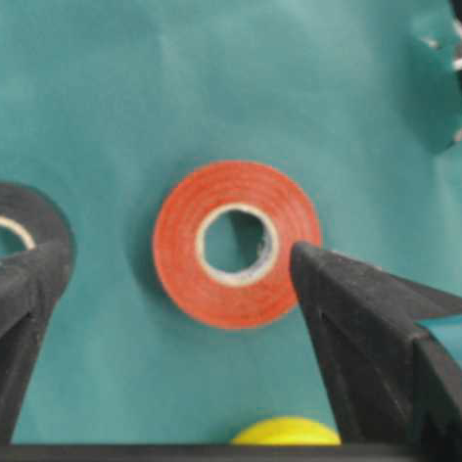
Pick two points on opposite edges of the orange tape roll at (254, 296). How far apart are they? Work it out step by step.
Actual size ≈ 7.5 cm
Edges: (201, 321), (265, 166)
Size in the image = √((265 - 201)² + (321 - 166)²) = 168 px
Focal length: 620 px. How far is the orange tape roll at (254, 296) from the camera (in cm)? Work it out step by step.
Distance from the camera = focal length · actual size / size in the image = 620 · 7.5 / 168 = 27.7 cm
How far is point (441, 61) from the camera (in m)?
0.28
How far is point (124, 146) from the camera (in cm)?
29.0
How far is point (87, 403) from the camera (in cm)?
30.1
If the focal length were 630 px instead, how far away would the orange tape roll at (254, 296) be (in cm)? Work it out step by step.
Distance from the camera = focal length · actual size / size in the image = 630 · 7.5 / 168 = 28.1 cm
